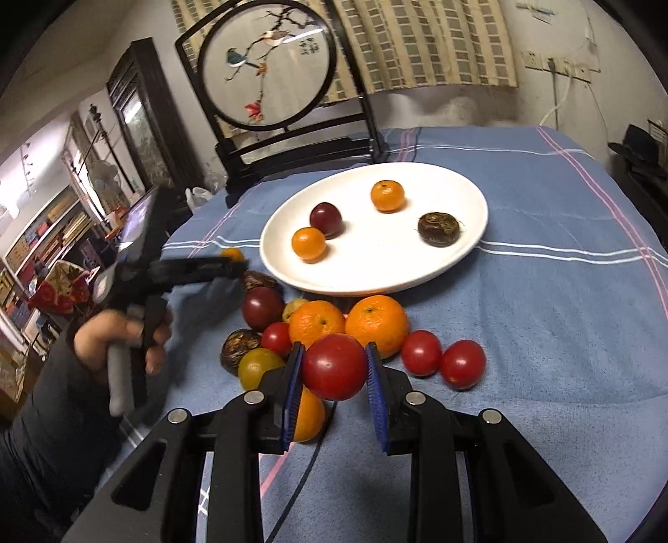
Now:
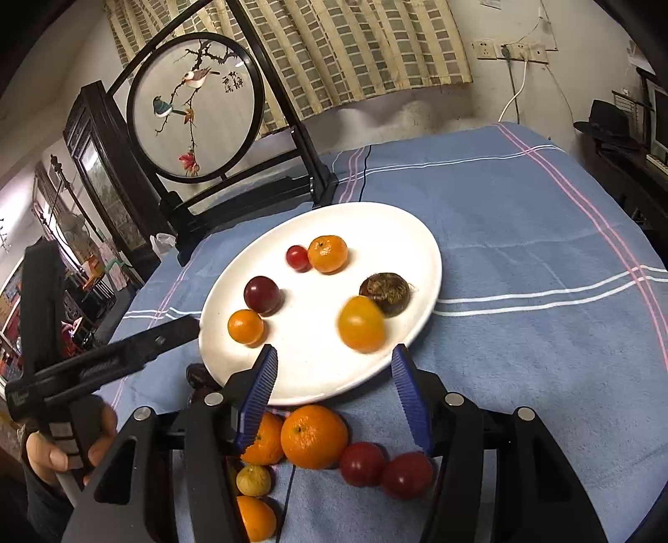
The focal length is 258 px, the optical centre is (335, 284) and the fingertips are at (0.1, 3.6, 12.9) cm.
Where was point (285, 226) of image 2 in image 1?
[346, 173]
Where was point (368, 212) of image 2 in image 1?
[423, 171]
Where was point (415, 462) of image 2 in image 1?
[472, 348]
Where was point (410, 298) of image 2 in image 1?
[459, 235]
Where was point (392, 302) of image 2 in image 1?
[446, 232]
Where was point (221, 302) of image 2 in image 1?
[281, 227]
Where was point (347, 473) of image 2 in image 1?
[410, 358]
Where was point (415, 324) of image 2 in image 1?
[463, 248]
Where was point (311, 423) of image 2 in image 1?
[381, 306]
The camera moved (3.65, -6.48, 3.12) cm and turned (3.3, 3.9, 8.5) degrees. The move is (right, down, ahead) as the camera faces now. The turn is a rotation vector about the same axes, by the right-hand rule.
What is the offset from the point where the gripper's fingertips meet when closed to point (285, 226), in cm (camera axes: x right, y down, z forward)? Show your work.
Same point in image 1: (346, 173)
Lens distortion: too large to triangulate
Depth ≈ 34.1 cm
Right of the camera ≈ -6.9 cm
Down from the camera ≈ -7.9 cm
Offset = (right, down, depth) - fingertips = (-6.9, -7.9, 34.1) - (0.1, 3.6, 12.9) = (-7.0, -11.5, 21.2) cm
Between the fingers? no
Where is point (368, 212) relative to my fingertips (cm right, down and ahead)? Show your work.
Same point in image 1: (423, 171)
Lens distortion: too large to triangulate
Depth ≈ 29.8 cm
Right of the camera ≈ 3.8 cm
Down from the camera ≈ -8.5 cm
Offset = (right, down, depth) - fingertips = (3.8, -8.5, 29.8) - (0.1, 3.6, 12.9) = (3.7, -12.1, 16.9) cm
Between the fingers? no
